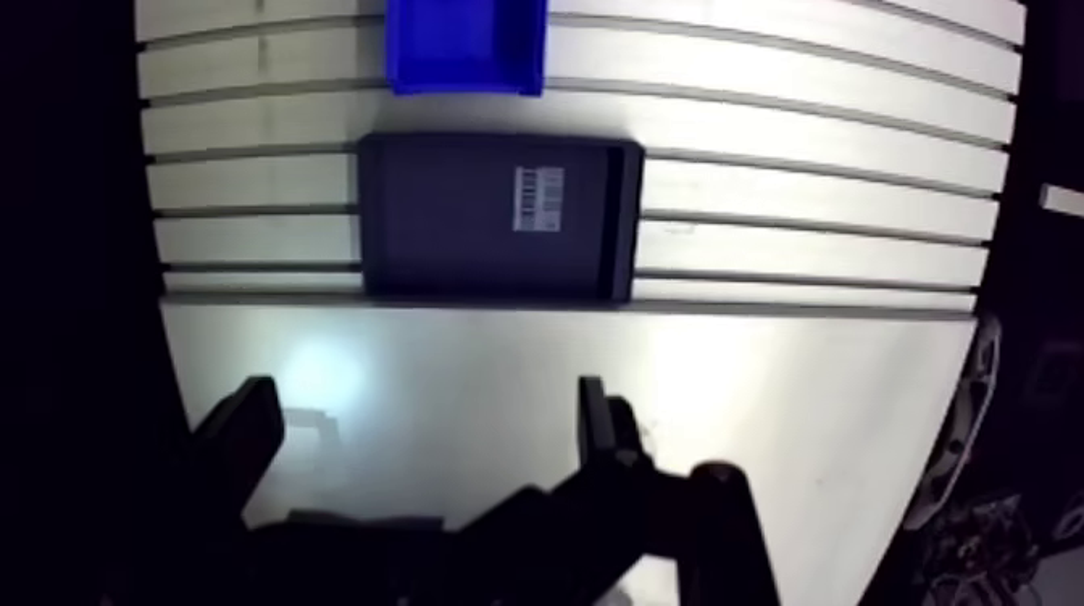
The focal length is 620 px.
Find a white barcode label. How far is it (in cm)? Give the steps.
Position in the image: (539, 181)
Endpoints: (538, 168), (538, 231)
Apparent size = 231 − 168 = 63 px
Physical size ≈ 4.9 cm
Depth = focal length × physical size / apparent size = 620 × 4.9 / 63 = 48.2 cm
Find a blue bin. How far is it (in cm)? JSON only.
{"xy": [465, 42], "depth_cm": 41.9}
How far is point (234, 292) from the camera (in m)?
0.502
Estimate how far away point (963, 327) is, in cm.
51.5
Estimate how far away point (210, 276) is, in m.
0.494
